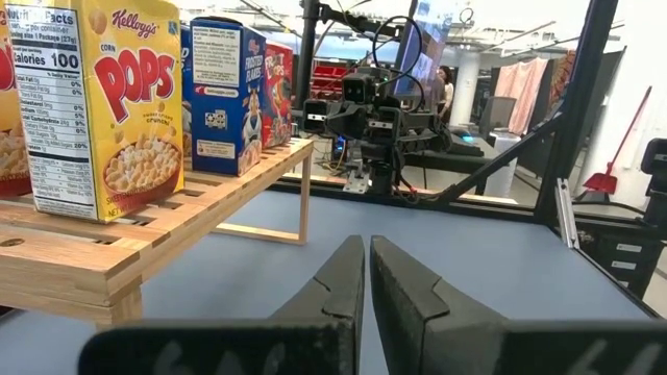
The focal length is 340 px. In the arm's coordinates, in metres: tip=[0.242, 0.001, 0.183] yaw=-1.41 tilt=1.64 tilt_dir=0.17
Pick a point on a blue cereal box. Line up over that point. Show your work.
Blue cereal box: at (227, 45)
Spot straight below the gripper: below the image
Offset right in the image ≈ -0.101 m
Offset up in the image ≈ 0.173 m
Image right, in the arm's axes = (cos(yaw), sin(yaw)) = (cos(-1.41), sin(-1.41)) = (0.160, -0.987)
Image up, in the arm's axes = (-sin(yaw), cos(yaw)) = (0.987, 0.160)
Move = offset right × image right + offset up × image up = -0.101 × (0.160, -0.987) + 0.173 × (0.987, 0.160) = (0.155, 0.127) m
New position = tip + move = (0.242, 0.001) + (0.155, 0.127) = (0.397, 0.128) m
Distance to move = √(0.155² + 0.127²) = 0.200 m
Lined up before the move (within 0.02 m)? 0.200 ≥ 0.02, so no
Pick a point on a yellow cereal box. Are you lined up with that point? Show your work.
Yellow cereal box: at (98, 46)
Spot straight below the gripper: below the image
Offset right in the image ≈ -0.127 m
Offset up in the image ≈ 0.066 m
Image right, in the arm's axes = (cos(yaw), sin(yaw)) = (cos(-1.41), sin(-1.41)) = (0.160, -0.987)
Image up, in the arm's axes = (-sin(yaw), cos(yaw)) = (0.987, 0.160)
Move = offset right × image right + offset up × image up = -0.127 × (0.160, -0.987) + 0.066 × (0.987, 0.160) = (0.045, 0.136) m
New position = tip + move = (0.242, 0.001) + (0.045, 0.136) = (0.287, 0.137) m
Distance to move = √(0.045² + 0.136²) = 0.143 m
Lined up (within 0.02 m)? 0.143 ≥ 0.02, so no
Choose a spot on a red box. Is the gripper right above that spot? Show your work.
Red box: at (276, 115)
Spot straight below the gripper: below the image
Offset right in the image ≈ -0.082 m
Offset up in the image ≈ 0.295 m
Image right, in the arm's axes = (cos(yaw), sin(yaw)) = (cos(-1.41), sin(-1.41)) = (0.160, -0.987)
Image up, in the arm's axes = (-sin(yaw), cos(yaw)) = (0.987, 0.160)
Move = offset right × image right + offset up × image up = -0.082 × (0.160, -0.987) + 0.295 × (0.987, 0.160) = (0.278, 0.128) m
New position = tip + move = (0.242, 0.001) + (0.278, 0.128) = (0.520, 0.129) m
Distance to move = √(0.278² + 0.128²) = 0.306 m
Lined up (within 0.02 m)? 0.306 ≥ 0.02, so no
